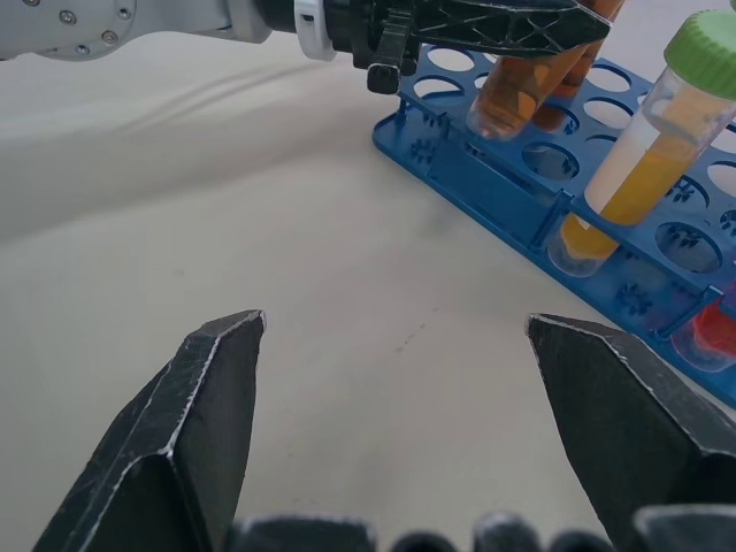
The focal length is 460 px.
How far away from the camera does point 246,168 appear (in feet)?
0.875

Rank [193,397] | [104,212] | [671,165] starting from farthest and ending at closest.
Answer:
[104,212]
[671,165]
[193,397]

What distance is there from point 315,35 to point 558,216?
14.5cm

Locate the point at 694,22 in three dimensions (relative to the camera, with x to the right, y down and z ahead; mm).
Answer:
(111, -85, 151)

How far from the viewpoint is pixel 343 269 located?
234 millimetres

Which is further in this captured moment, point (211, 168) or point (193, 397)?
point (211, 168)

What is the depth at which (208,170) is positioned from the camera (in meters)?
0.261

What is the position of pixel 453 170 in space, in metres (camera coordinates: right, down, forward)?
(0.053, -0.061, 0.263)

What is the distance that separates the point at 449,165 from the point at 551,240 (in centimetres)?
7.2

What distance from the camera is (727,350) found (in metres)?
0.203

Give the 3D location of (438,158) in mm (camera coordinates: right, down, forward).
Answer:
(45, -69, 267)

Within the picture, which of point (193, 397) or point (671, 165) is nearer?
point (193, 397)

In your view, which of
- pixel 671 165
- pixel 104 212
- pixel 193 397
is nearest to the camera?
pixel 193 397

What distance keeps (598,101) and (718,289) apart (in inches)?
5.99

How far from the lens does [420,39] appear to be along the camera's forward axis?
19.9 cm

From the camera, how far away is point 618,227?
0.674ft

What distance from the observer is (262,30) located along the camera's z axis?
0.737ft

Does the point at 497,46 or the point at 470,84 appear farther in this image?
the point at 470,84

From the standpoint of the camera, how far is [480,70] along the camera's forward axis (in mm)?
282

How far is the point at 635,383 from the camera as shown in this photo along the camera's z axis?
6.8 centimetres

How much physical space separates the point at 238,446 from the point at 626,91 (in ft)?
1.016

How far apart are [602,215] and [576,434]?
153 millimetres

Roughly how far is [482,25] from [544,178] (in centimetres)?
7.9
